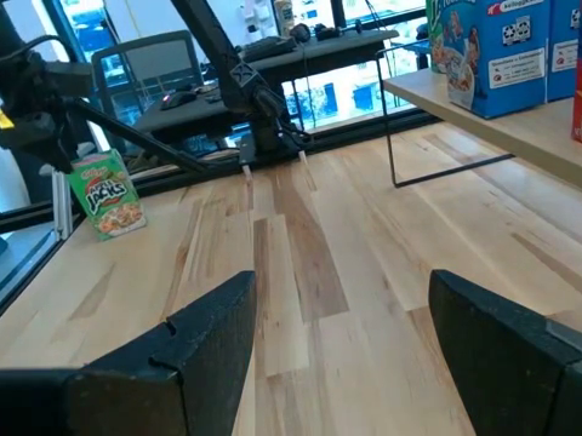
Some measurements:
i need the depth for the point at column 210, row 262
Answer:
Approx. 0.489 m
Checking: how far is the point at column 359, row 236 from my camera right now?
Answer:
Approx. 0.456 m
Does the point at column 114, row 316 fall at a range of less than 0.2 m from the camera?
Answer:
No
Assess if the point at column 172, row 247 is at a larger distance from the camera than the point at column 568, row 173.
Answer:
Yes
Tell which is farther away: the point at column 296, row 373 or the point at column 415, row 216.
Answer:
The point at column 415, row 216
